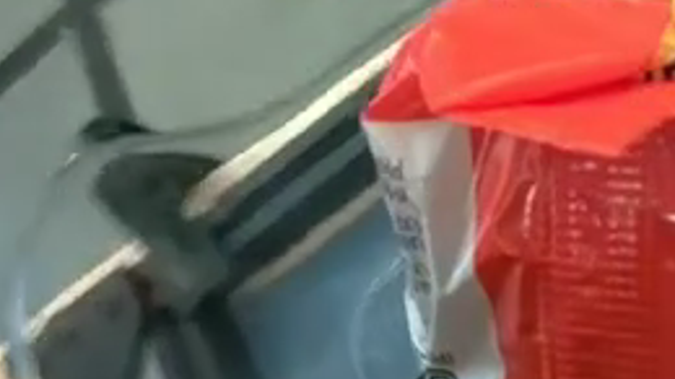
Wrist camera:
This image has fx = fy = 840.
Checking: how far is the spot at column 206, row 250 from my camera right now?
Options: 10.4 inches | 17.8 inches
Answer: 10.4 inches
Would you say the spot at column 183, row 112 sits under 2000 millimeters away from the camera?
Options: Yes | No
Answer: Yes
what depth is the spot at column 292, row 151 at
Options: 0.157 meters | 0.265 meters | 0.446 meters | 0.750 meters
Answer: 0.265 meters
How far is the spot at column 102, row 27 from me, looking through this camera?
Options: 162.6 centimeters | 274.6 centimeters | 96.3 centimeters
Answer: 162.6 centimeters
